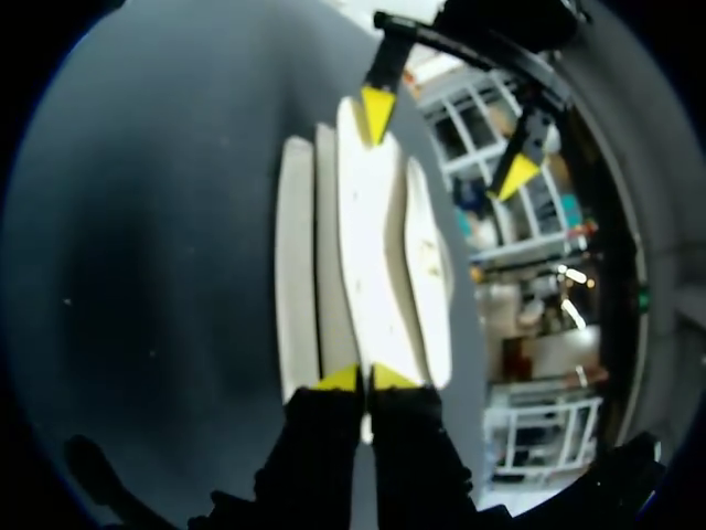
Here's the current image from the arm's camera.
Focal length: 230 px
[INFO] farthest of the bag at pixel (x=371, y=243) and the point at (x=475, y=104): point at (x=475, y=104)
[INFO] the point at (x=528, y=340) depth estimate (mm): 3381
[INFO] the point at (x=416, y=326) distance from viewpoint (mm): 147
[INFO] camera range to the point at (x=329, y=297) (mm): 132
